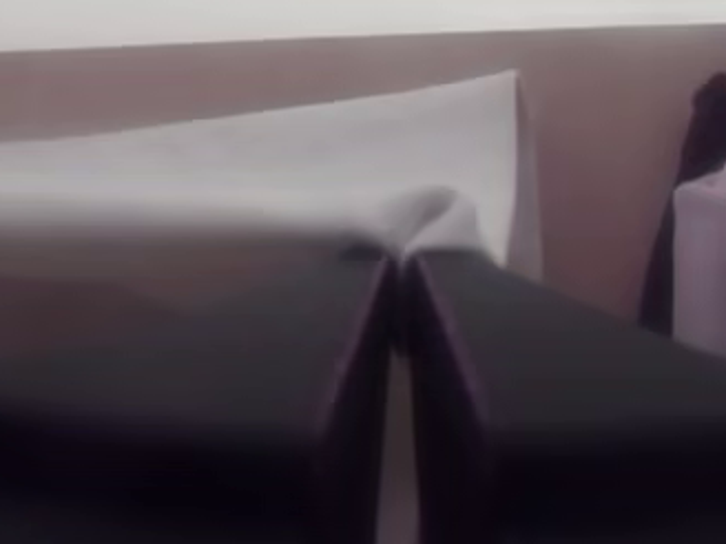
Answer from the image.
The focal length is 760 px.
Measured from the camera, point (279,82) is 259 mm away.
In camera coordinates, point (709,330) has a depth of 141 mm.
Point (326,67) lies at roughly 254 mm from the camera.
